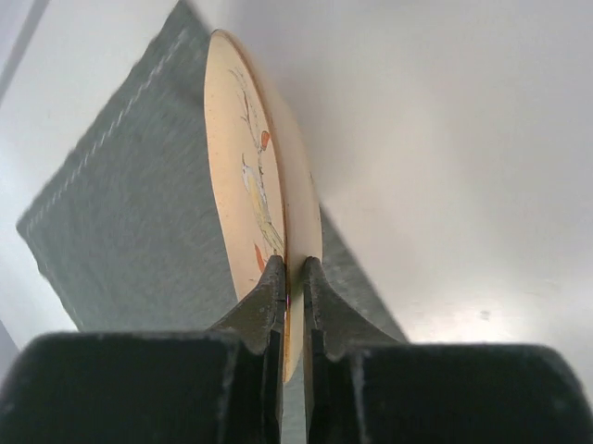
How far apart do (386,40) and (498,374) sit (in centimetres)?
24.7

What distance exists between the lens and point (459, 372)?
32mm

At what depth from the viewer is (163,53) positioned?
0.33m

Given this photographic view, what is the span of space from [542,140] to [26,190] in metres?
0.62

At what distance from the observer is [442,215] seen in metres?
0.25

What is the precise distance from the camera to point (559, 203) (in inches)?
8.63

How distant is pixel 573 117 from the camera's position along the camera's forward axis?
0.20 metres

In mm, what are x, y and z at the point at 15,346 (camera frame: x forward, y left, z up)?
(731, 580, -254)

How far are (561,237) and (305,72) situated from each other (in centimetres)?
20.5

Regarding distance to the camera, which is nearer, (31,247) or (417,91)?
(417,91)

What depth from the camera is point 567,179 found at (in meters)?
0.21

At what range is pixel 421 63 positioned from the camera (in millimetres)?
231

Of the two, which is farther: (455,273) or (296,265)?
(455,273)

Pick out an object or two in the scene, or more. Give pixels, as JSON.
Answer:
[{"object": "plate", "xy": [255, 176]}]

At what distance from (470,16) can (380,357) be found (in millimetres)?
239

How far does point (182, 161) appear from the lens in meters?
0.35

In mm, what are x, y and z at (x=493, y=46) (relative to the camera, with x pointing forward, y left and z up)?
(211, -114, 104)
